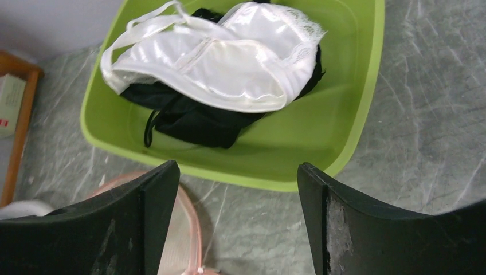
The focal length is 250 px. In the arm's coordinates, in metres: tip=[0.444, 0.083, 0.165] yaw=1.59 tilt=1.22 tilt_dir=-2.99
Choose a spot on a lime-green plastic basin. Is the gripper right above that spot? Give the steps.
Lime-green plastic basin: pixel (309, 133)
Where the gripper would land: (271, 184)
Error right in the image ≈ 0.029 m
Error up in the image ≈ 0.068 m
Image right, in the arm's axes = (cos(yaw), sin(yaw)) = (cos(1.59), sin(1.59)) = (-0.019, 1.000)
Image up, in the arm's axes = (-sin(yaw), cos(yaw)) = (-1.000, -0.019)
Move = error right * image right + error up * image up = 0.029 * (-0.019, 1.000) + 0.068 * (-1.000, -0.019) = (-0.069, 0.028) m
Goal = tip + move = (0.444, 0.083) + (-0.069, 0.028) = (0.375, 0.111) m
Distance to move = sqrt((-0.069)^2 + 0.028^2) = 0.074 m
Lined up (within 0.02 m)? 0.074 >= 0.02, so no
